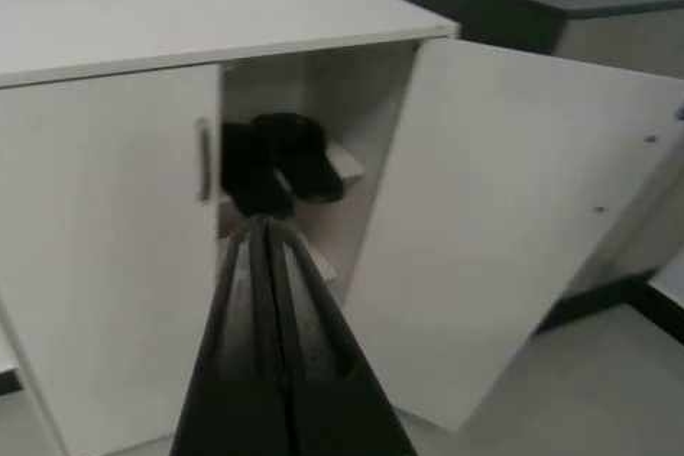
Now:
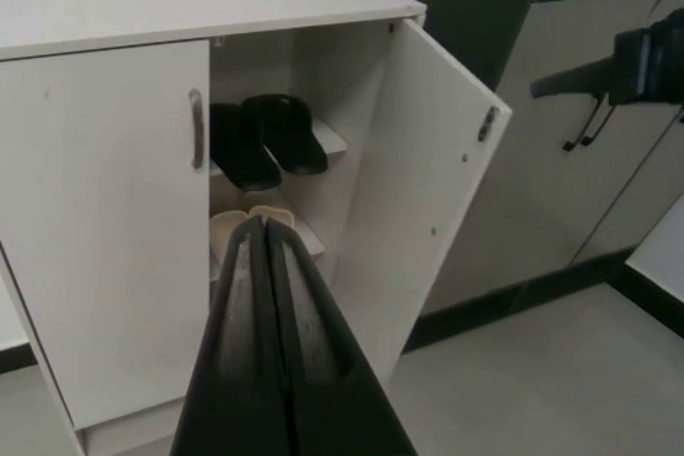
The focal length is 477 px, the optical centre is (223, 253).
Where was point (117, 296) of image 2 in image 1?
[117, 331]
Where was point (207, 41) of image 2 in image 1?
[216, 65]
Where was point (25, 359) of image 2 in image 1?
[21, 383]
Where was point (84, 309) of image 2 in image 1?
[81, 345]
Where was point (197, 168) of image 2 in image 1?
[203, 201]
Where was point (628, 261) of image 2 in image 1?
[649, 281]
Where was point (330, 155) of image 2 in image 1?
[346, 180]
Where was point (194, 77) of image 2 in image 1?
[200, 104]
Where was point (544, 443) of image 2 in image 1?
out of view
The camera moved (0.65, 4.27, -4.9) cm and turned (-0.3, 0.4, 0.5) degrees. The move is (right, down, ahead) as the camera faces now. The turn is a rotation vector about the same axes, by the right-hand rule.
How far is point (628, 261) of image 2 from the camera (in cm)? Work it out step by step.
Same point in image 1: (649, 281)
Lens distortion: too large to triangulate
Estimated depth ≈ 140.1 cm
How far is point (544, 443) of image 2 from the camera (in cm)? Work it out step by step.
Same point in image 1: out of view, so can't triangulate
Estimated depth ≈ 109.4 cm
